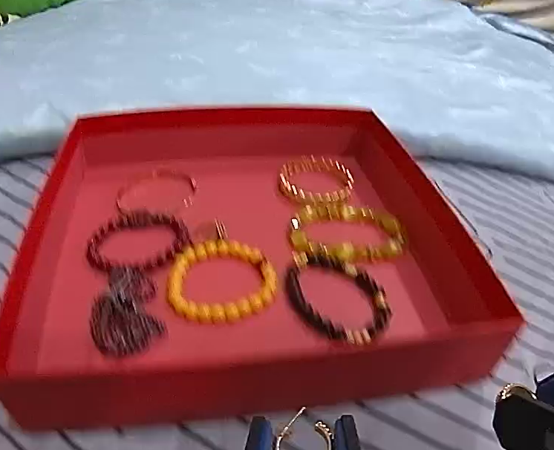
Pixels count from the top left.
Is it point (45, 137) or point (532, 15) that's farther from the camera?
I'd go with point (532, 15).
Where along the depth axis is point (239, 16), counting from the camera? Measure in mm. No need to be exact.
About 669 mm.
Is the camera more than 100 mm away from point (83, 330)? (Y/N)
Y
Point (192, 431) and point (543, 340): which of them is farther from the lens?
That's point (543, 340).
Distance, point (192, 431) to point (239, 16)? Measure in mm. No need to be exact.
About 642 mm, straight-line.
Is it more than 100 mm from the camera to point (319, 336)? (Y/N)
Y
